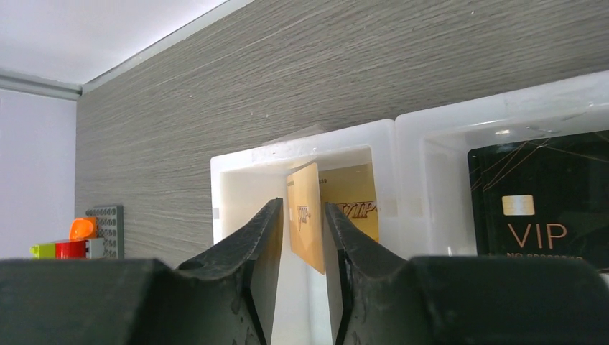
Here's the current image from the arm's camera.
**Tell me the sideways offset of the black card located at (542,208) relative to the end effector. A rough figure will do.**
I'd say 10 cm right.

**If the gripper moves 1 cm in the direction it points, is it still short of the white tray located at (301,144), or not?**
Yes.

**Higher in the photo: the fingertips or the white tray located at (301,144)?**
The white tray located at (301,144) is higher in the photo.

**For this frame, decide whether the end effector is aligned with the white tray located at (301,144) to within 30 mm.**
Yes.

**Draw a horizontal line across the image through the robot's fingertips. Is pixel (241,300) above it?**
No.

